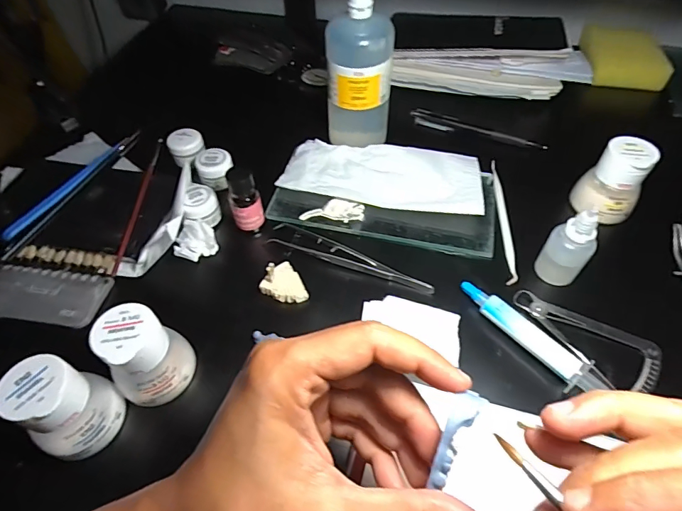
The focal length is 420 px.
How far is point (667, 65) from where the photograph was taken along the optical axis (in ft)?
1.581

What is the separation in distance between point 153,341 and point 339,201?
20.3 cm

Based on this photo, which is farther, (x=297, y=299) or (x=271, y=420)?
(x=297, y=299)

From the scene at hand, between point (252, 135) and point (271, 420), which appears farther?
point (252, 135)

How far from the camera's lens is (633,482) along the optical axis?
12.0 cm

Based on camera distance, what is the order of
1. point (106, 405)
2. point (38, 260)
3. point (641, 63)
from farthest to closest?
point (641, 63), point (38, 260), point (106, 405)

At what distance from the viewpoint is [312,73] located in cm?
48.7

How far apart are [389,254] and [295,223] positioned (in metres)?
0.089

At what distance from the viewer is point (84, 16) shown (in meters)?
0.758

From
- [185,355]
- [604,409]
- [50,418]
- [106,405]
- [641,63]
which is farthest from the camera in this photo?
[641,63]

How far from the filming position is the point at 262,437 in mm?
164

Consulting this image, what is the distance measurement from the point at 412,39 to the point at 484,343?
43.7cm

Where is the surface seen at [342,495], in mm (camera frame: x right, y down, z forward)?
(0, 92, 163)

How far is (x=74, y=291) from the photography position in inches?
13.20

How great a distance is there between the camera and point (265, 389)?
0.167 metres

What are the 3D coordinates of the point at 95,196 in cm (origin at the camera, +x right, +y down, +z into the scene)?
(-22.6, -5.5, 39.1)

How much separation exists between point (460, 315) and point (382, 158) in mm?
178

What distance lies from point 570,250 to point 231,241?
0.275m

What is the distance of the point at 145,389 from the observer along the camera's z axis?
0.268 meters

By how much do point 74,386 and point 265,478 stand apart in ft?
0.479

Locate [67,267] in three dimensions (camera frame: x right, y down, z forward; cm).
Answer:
(-22.8, 1.0, 35.3)

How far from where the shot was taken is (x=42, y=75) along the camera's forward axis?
463 mm

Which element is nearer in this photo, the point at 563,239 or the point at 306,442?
the point at 306,442
